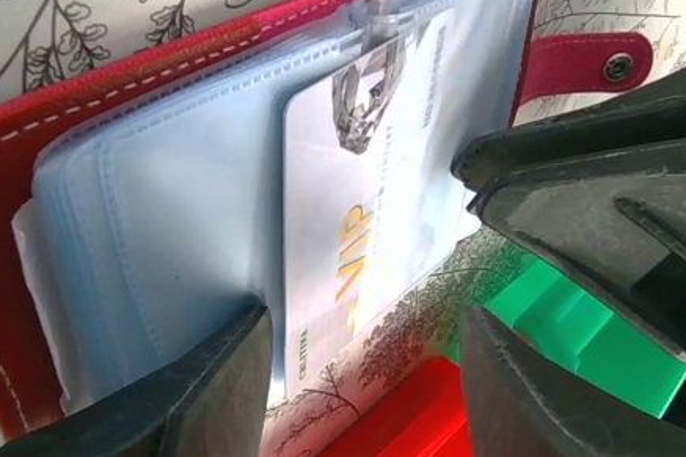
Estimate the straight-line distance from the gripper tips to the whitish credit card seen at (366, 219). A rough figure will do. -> Roughly 2 centimetres.
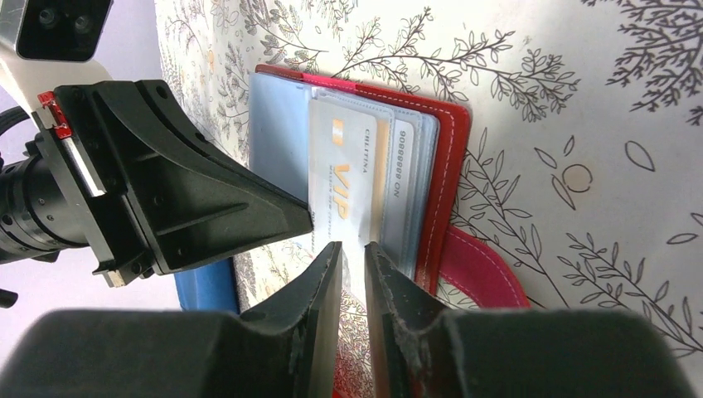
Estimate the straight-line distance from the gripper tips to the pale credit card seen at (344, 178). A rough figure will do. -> Roughly 3 centimetres.
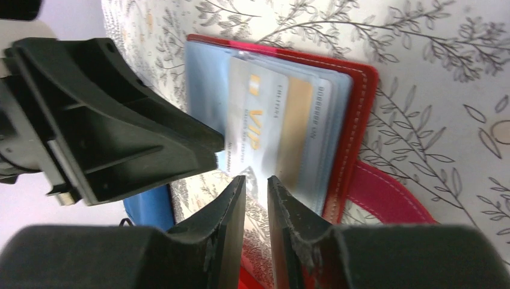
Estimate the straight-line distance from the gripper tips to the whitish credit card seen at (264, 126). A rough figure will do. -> Roughly 3 centimetres.
